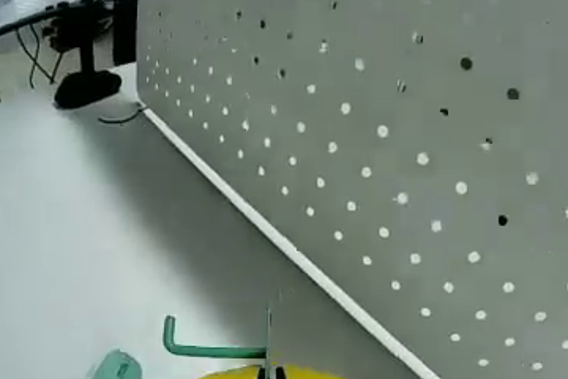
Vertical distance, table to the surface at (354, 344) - 0 millimetres.
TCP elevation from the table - 76 millimetres.
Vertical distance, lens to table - 200 millimetres.
